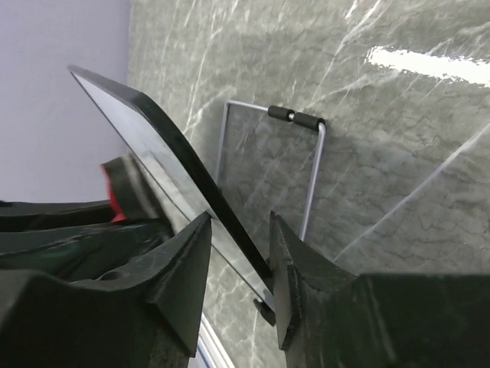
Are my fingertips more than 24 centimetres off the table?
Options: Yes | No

No

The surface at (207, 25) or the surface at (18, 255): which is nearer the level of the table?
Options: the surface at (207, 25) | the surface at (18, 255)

the surface at (207, 25)

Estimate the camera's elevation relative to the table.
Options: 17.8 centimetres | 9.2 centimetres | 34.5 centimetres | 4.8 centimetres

17.8 centimetres

